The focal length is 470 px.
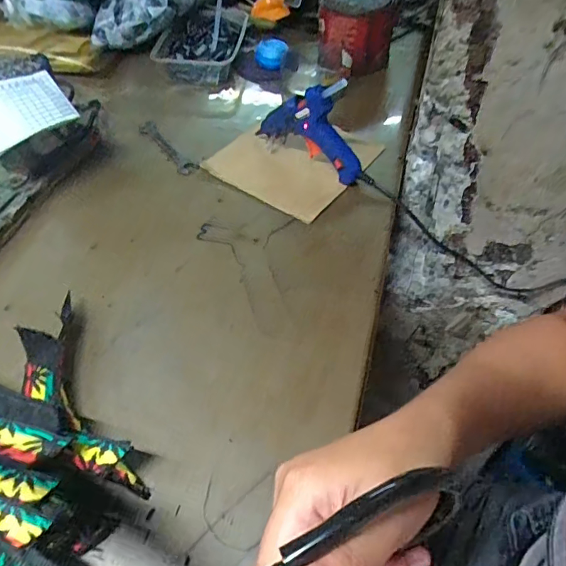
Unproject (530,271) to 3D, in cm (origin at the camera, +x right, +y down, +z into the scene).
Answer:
(27.0, -1.3, 51.4)

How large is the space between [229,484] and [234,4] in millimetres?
808

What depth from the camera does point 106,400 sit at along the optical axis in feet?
1.235

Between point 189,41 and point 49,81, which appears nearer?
point 49,81

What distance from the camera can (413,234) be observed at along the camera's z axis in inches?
22.62

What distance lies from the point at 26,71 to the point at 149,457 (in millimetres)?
416

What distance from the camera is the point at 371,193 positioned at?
51.2cm

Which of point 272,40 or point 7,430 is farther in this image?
point 272,40

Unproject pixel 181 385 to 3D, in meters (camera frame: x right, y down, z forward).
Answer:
(-0.082, 0.083, 0.383)

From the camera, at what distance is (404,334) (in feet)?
2.191

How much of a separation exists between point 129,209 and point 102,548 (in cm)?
33.7

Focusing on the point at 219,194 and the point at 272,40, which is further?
the point at 272,40

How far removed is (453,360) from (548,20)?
46.0 centimetres

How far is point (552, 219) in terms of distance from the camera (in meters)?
0.457

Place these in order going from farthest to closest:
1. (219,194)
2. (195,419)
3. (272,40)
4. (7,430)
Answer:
(272,40) > (219,194) > (195,419) > (7,430)

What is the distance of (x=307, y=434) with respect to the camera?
360mm

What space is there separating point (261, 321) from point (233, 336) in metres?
0.029

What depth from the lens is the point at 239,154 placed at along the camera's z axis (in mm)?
568

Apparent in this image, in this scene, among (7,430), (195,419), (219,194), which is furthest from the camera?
(219,194)

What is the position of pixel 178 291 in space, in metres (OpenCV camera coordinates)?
(-0.099, 0.008, 0.446)

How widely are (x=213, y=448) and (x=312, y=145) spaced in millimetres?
348

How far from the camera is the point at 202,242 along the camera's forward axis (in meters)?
0.485

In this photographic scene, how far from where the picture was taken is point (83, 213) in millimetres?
514
